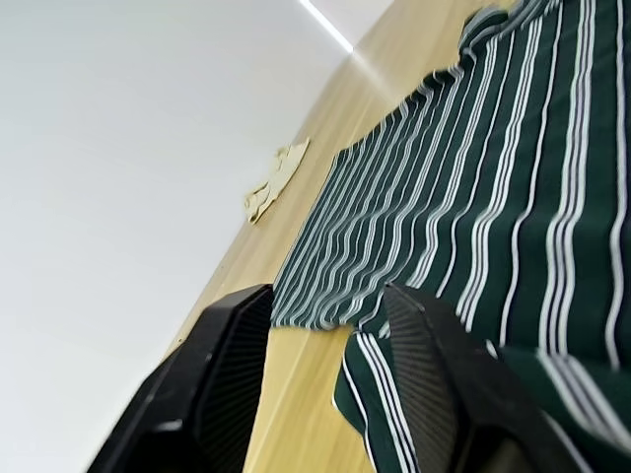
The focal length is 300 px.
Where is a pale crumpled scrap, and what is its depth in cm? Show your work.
Position in the image: (274, 182)
Endpoints: (247, 219), (297, 144)
Size in pixels = sqrt((297 - 247)^2 + (219 - 144)^2) = 90 px
Actual size ≈ 21.5 cm
Depth = focal length * actual size / size in pixels = 300 * 21.5 / 90 = 71.7 cm
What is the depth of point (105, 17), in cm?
61.3
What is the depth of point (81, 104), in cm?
58.9
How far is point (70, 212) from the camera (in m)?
0.575
